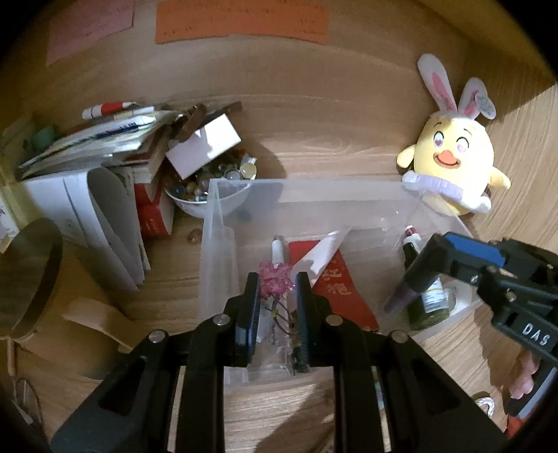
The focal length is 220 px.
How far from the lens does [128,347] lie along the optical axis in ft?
0.297

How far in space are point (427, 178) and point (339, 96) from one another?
0.588 ft

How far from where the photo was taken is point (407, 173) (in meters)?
0.330

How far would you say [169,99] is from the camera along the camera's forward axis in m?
0.204

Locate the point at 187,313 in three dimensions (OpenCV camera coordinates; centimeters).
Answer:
(-8.2, 7.9, 16.9)

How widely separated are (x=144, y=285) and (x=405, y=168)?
45.5 centimetres

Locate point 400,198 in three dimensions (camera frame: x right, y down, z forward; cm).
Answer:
(15.0, -3.4, 23.1)

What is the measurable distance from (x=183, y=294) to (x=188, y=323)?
3.0cm

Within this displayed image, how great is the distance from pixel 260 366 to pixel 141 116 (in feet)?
0.725

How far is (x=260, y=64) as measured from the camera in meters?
0.207

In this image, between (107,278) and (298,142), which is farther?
(298,142)

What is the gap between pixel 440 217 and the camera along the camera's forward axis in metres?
0.207

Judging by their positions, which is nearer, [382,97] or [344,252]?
[344,252]

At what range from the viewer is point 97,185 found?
0.108 m

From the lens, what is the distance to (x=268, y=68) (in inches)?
8.35

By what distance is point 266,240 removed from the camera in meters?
0.236

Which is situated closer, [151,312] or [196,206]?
[151,312]
